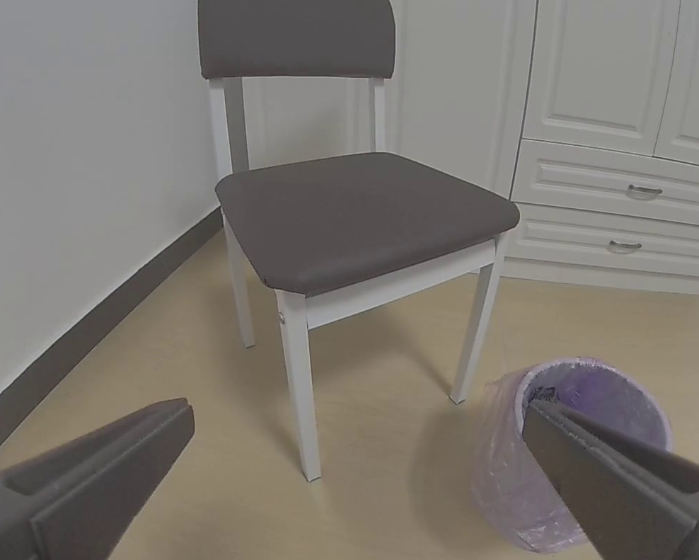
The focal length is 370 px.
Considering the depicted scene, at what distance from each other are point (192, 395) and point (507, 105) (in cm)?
102.2

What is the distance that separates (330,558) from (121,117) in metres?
1.036

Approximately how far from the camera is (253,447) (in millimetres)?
657

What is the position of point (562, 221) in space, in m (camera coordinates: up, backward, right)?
(0.158, -0.969, 0.625)

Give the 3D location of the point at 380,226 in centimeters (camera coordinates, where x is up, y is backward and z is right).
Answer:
(6.5, -44.0, 3.7)

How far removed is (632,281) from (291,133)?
1.185 meters

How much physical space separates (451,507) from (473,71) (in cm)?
94.8

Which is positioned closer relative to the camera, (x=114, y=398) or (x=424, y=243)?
(x=424, y=243)

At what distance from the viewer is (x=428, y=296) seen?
1051 mm

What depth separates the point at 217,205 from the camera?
1318 mm

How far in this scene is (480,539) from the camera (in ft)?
1.675

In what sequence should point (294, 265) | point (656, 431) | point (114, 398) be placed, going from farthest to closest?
point (114, 398) → point (656, 431) → point (294, 265)

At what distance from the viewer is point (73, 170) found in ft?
2.242

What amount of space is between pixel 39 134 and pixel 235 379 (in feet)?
2.200

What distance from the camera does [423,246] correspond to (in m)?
0.417

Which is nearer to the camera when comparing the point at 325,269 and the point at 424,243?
the point at 325,269

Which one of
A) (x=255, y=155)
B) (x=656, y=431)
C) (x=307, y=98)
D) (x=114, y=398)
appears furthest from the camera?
(x=255, y=155)

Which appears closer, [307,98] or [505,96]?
[505,96]

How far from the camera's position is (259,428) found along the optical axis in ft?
2.268

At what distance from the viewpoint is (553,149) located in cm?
85.6

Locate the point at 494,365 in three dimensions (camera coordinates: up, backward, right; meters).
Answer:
(-0.206, -0.824, 0.336)

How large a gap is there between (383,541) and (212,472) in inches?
12.33

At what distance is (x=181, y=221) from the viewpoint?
3.704ft
